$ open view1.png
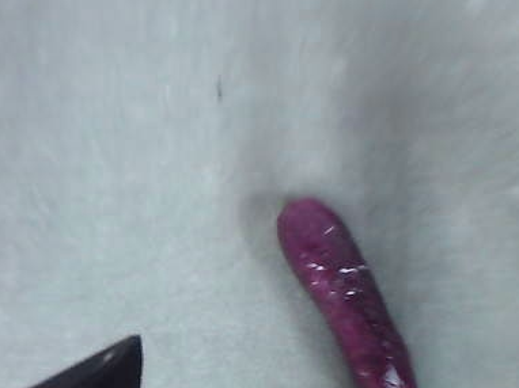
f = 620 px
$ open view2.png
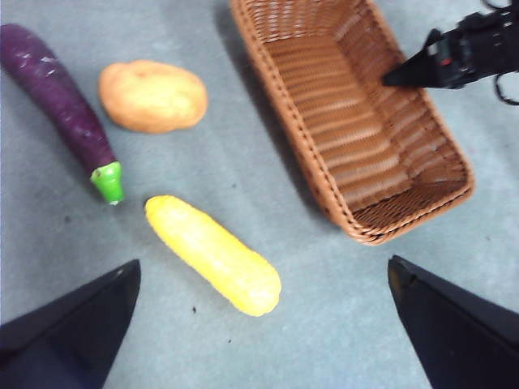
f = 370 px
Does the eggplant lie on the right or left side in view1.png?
right
